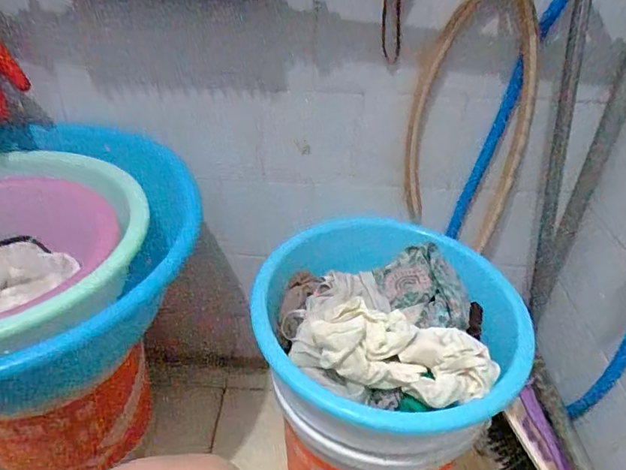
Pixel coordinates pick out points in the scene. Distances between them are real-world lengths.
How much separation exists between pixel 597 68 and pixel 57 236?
0.777m

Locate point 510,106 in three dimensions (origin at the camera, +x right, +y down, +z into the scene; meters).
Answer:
(0.287, -0.186, 0.704)

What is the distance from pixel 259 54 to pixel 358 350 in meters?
0.366

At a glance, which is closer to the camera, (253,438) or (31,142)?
(31,142)

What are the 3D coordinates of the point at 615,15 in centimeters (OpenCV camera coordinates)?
(36.8, -26.6, 59.0)

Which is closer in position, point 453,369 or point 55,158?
point 453,369

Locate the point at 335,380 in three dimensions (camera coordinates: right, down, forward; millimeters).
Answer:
(25, 161, 540)

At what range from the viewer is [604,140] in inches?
27.10

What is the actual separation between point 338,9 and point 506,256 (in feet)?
1.680

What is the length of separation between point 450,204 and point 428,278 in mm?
224

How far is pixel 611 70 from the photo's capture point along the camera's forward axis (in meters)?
0.635

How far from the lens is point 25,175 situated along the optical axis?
68.7 cm

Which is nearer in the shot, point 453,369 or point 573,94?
point 453,369

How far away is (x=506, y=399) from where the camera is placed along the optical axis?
517 mm

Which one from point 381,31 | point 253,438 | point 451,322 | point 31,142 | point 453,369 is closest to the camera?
point 453,369

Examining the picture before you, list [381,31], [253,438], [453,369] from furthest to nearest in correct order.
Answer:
1. [253,438]
2. [381,31]
3. [453,369]

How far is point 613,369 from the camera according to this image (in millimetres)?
677

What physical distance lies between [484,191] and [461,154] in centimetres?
6.9

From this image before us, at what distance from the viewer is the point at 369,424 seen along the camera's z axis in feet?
1.632

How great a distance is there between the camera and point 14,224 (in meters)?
0.695

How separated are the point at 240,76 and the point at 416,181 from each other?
0.336 m

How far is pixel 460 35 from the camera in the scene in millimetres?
643

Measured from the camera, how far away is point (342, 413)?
50.5cm
